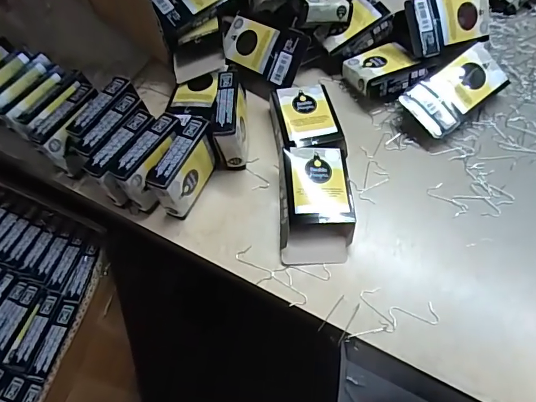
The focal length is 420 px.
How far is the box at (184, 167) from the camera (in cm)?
36.7
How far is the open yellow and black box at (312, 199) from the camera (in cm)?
35.5
